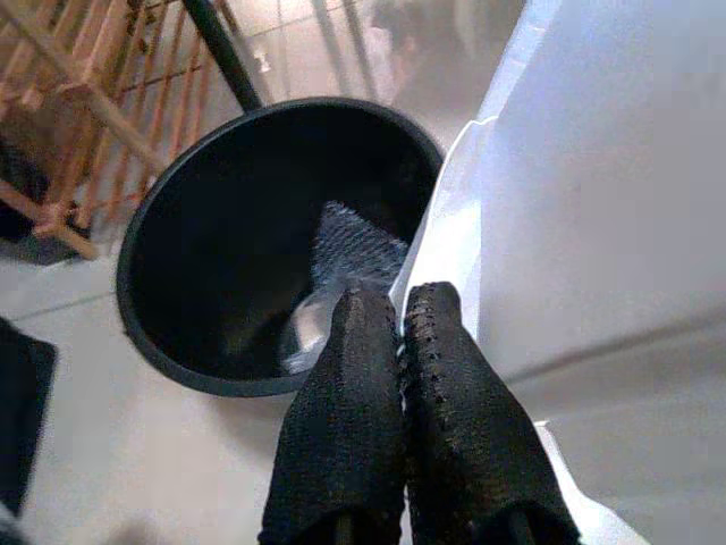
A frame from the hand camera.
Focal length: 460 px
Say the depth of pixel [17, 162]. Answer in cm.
63.2 centimeters.
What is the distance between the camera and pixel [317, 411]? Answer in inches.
2.4 inches.
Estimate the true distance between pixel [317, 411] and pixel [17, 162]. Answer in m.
0.765 meters.
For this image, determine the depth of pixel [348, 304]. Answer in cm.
8.4 centimeters.
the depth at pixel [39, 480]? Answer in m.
0.535 meters.
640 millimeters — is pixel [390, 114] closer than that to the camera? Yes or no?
Yes.
